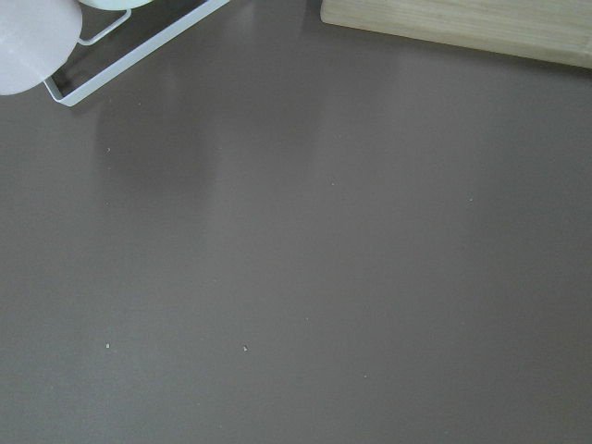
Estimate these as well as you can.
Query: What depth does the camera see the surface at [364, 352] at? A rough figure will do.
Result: 32 cm
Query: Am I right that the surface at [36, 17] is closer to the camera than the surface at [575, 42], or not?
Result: yes
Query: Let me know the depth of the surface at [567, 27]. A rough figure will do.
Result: 29 cm
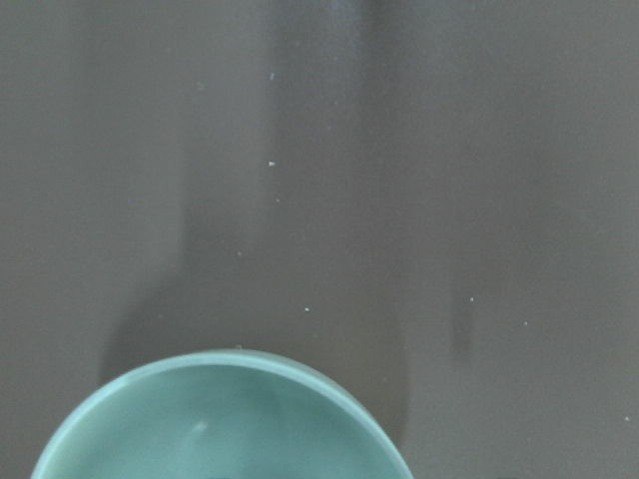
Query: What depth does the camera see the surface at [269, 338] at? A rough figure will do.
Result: 20 cm
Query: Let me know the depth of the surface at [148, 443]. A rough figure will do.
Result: 18 cm
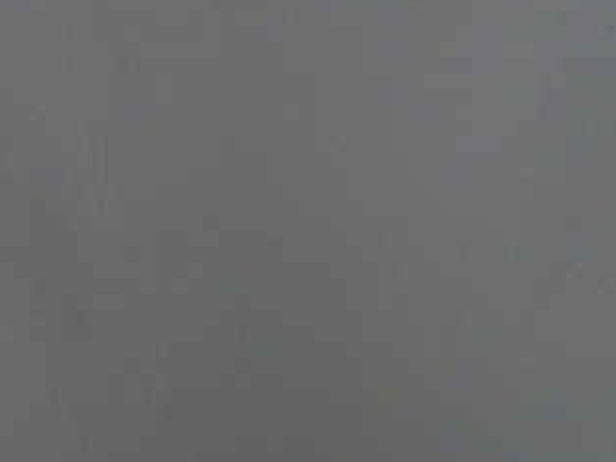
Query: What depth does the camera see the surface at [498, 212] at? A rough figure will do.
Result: 31 cm
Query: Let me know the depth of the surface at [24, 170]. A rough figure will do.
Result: 30 cm
